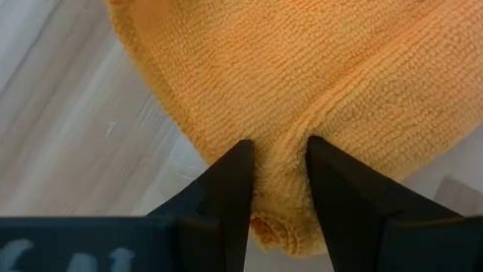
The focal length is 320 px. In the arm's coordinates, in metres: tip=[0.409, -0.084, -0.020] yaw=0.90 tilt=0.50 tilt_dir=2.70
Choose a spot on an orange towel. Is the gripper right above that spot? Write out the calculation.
Orange towel: at (278, 139)
Spot straight below the gripper: (279, 152)
Offset right in the picture: about 0.000 m
Offset up in the picture: about 0.004 m
Picture right, in the arm's axes = (cos(yaw), sin(yaw)) = (cos(0.90), sin(0.90)) = (0.622, 0.783)
Picture up, in the arm's axes = (-sin(yaw), cos(yaw)) = (-0.783, 0.622)
Move = offset right * picture right + offset up * picture up = 0.000 * (0.622, 0.783) + 0.004 * (-0.783, 0.622) = (-0.003, 0.002) m
Target = tip + move = (0.409, -0.084) + (-0.003, 0.002) = (0.406, -0.082) m
Length of the move = sqrt((-0.003)^2 + 0.002^2) = 0.004 m
Lined up (within 0.02 m)? 0.004 < 0.02, so yes
